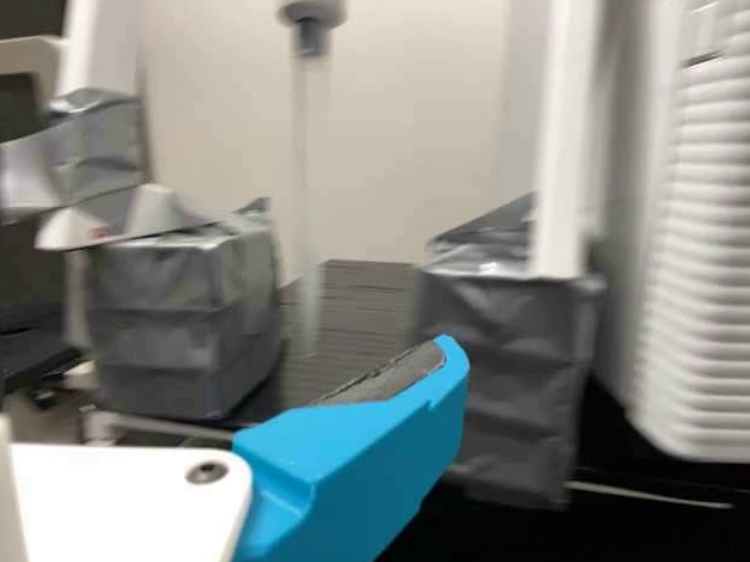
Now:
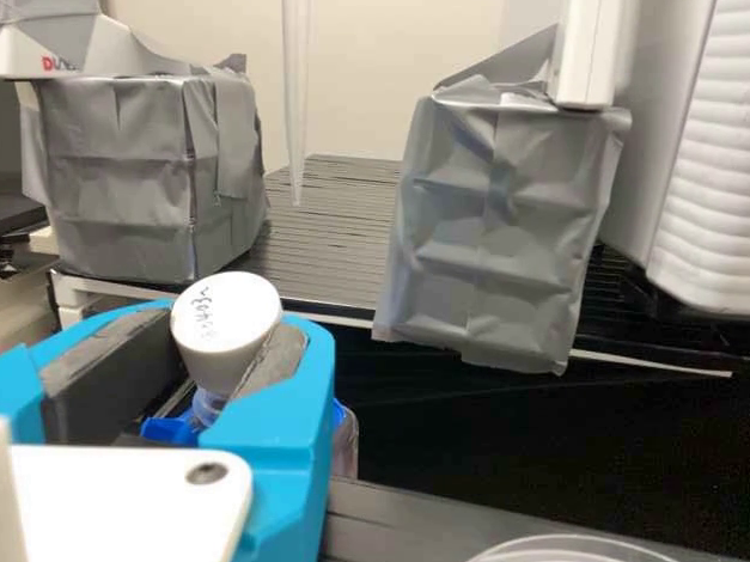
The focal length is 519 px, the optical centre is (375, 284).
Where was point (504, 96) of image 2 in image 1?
[491, 263]
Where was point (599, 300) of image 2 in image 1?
[597, 427]
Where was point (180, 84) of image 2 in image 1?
[212, 247]
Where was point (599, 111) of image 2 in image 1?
[572, 281]
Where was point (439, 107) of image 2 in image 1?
[434, 276]
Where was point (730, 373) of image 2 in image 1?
[723, 505]
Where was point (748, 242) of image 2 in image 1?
[712, 398]
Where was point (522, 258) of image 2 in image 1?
[514, 403]
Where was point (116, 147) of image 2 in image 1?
[153, 301]
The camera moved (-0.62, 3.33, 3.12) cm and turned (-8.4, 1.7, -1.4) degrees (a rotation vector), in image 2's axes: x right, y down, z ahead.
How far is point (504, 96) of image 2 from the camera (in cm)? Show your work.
Match in image 1: (491, 263)
Lens distortion: small
Corrected for the turn = (491, 263) rotated by (8.4, -1.7, 1.4) degrees = (478, 189)
Shift in y = 189 − 96 = 93 px
Pixels from centre = 189 − 284 = -95 px
Depth = (focal length × move down − pixels from centre × move ahead) ÷ shift = (519 × 3.33 − (-95) × 3.12) ÷ 93 = (1728.27 − (-296.4)) ÷ 93 = 2024.67 ÷ 93 = 21.8 cm
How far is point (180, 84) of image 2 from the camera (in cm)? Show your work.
Match in image 1: (212, 247)
Lens distortion: small
Corrected for the turn = (212, 247) rotated by (8.4, -1.7, 1.4) degrees = (193, 164)
Shift in y = 164 − 84 = 80 px
Pixels from centre = 164 − 284 = -120 px
Depth = (focal length × move down − pixels from centre × move ahead) ÷ shift = (519 × 3.33 − (-120) × 3.12) ÷ 80 = (1728.27 − (-374.4)) ÷ 80 = 2102.67 ÷ 80 = 26.3 cm
